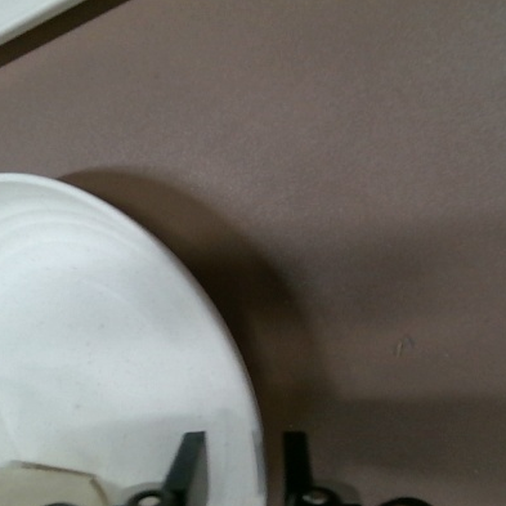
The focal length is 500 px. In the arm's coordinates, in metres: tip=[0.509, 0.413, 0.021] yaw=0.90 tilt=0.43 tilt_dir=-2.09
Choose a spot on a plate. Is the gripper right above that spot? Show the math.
Plate: at (56, 341)
Where the gripper would land: (255, 447)
Error right in the picture ≈ -0.098 m
Error up in the picture ≈ 0.025 m
Picture right, in the arm's axes = (cos(yaw), sin(yaw)) = (cos(0.90), sin(0.90)) = (0.622, 0.783)
Picture up, in the arm's axes = (-sin(yaw), cos(yaw)) = (-0.783, 0.622)
Move = error right × picture right + error up × picture up = -0.098 × (0.622, 0.783) + 0.025 × (-0.783, 0.622) = (-0.081, -0.061) m
New position = tip + move = (0.509, 0.413) + (-0.081, -0.061) = (0.428, 0.352) m
Length of the move = √((-0.081)² + (-0.061)²) = 0.101 m
Lined up (within 0.02 m)? 0.101 ≥ 0.02, so no
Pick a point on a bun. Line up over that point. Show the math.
Bun: at (17, 501)
Where the gripper would land: (255, 447)
Error right in the picture ≈ -0.107 m
Error up in the picture ≈ -0.041 m
Picture right, in the arm's axes = (cos(yaw), sin(yaw)) = (cos(0.90), sin(0.90)) = (0.622, 0.783)
Picture up, in the arm's axes = (-sin(yaw), cos(yaw)) = (-0.783, 0.622)
Move = error right × picture right + error up × picture up = -0.107 × (0.622, 0.783) + (-0.041) × (-0.783, 0.622) = (-0.034, -0.109) m
New position = tip + move = (0.509, 0.413) + (-0.034, -0.109) = (0.475, 0.304) m
Length of the move = √((-0.034)² + (-0.109)²) = 0.114 m
Lined up to begin with (within 0.02 m)? 0.114 ≥ 0.02, so no
